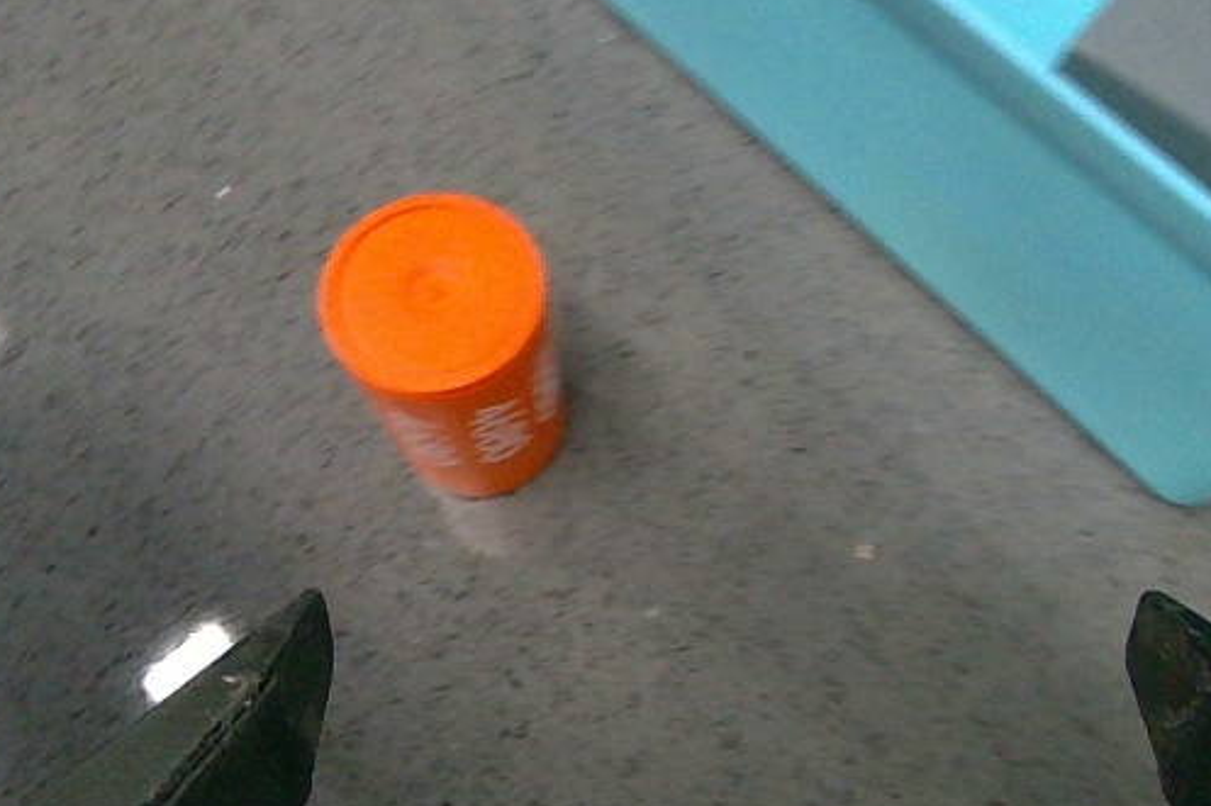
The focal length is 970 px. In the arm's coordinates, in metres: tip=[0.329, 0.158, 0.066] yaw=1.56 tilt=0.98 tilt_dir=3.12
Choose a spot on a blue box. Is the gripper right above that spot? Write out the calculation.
Blue box: pixel (888, 54)
Going straight down, the gripper lands at: (643, 766)
Offset right in the image ≈ 0.051 m
Offset up in the image ≈ 0.149 m
Image right, in the arm's axes = (cos(yaw), sin(yaw)) = (cos(1.56), sin(1.56)) = (0.011, 1.000)
Image up, in the arm's axes = (-sin(yaw), cos(yaw)) = (-1.000, 0.011)
Move = offset right * image right + offset up * image up = 0.051 * (0.011, 1.000) + 0.149 * (-1.000, 0.011) = (-0.148, 0.053) m
Goal = tip + move = (0.329, 0.158) + (-0.148, 0.053) = (0.181, 0.211) m
Length of the move = sqrt((-0.148)^2 + 0.053^2) = 0.157 m
Lined up (within 0.02 m)? 0.157 >= 0.02, so no
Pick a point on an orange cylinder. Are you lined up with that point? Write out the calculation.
Orange cylinder: pixel (432, 298)
Going straight down, the gripper lands at: (643, 766)
Offset right in the image ≈ -0.047 m
Offset up in the image ≈ 0.080 m
Image right, in the arm's axes = (cos(yaw), sin(yaw)) = (cos(1.56), sin(1.56)) = (0.011, 1.000)
Image up, in the arm's axes = (-sin(yaw), cos(yaw)) = (-1.000, 0.011)
Move = offset right * image right + offset up * image up = -0.047 * (0.011, 1.000) + 0.080 * (-1.000, 0.011) = (-0.081, -0.046) m
Goal = tip + move = (0.329, 0.158) + (-0.081, -0.046) = (0.248, 0.112) m
Length of the move = sqrt((-0.081)^2 + (-0.046)^2) = 0.093 m
Lined up (within 0.02 m)? 0.093 >= 0.02, so no
